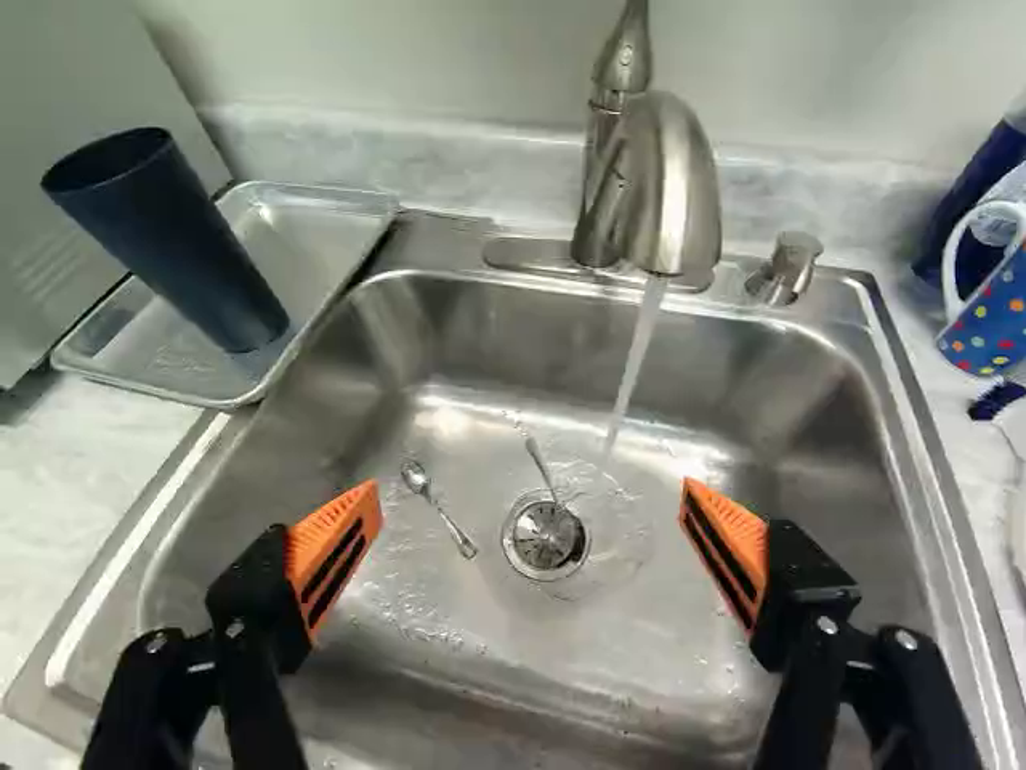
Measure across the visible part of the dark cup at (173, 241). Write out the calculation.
Physical size: about 7.8 cm
Edges: (139, 276), (212, 204)
Size in pixels = sqrt((212 - 139)^2 + (276 - 204)^2) = 103 px
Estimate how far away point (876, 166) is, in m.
0.377
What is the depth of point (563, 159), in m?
0.427
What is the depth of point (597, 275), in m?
0.415
